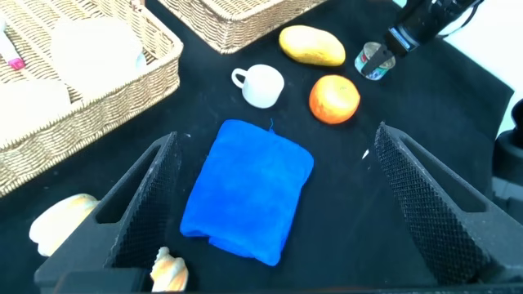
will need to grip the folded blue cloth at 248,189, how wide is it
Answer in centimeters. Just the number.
12

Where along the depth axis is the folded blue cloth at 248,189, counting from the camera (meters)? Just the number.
0.29

